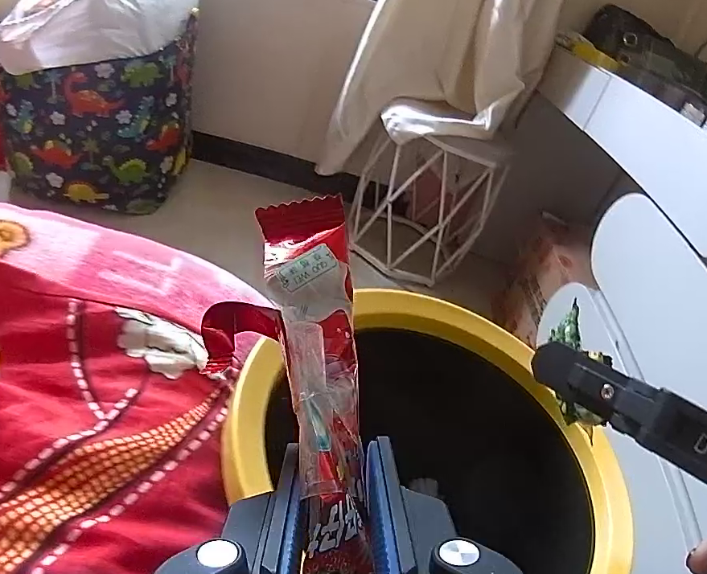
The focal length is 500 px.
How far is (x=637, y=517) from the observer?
498 millimetres

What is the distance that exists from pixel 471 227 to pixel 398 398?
103.7 cm

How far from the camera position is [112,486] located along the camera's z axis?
20.5 centimetres

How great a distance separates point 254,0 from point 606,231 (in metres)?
1.084

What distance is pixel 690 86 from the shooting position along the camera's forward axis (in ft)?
3.308

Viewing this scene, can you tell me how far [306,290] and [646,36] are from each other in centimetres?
133.5

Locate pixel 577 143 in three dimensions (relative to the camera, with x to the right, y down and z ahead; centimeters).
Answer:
(66.3, -44.0, 133.2)

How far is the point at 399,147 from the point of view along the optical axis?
1.189 metres

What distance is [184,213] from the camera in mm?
1282

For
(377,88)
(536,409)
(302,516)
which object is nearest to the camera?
(302,516)

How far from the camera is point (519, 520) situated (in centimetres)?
34.9

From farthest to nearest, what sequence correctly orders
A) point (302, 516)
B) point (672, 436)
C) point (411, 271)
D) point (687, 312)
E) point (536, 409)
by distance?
1. point (411, 271)
2. point (687, 312)
3. point (536, 409)
4. point (672, 436)
5. point (302, 516)

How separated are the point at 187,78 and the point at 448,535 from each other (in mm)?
1293

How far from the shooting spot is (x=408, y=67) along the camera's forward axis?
3.883ft

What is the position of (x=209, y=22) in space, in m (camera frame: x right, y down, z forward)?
(-0.396, -0.766, 1.233)

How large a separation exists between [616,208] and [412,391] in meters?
0.594

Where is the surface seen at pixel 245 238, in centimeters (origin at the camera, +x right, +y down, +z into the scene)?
(-28.2, -13.1, 128.5)

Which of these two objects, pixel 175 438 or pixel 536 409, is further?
pixel 536 409

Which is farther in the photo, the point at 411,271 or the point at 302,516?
the point at 411,271

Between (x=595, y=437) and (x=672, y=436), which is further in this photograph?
(x=595, y=437)

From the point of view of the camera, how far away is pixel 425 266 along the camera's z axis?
140.4cm

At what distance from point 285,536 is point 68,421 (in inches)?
7.74

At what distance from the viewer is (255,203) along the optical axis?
4.640 ft
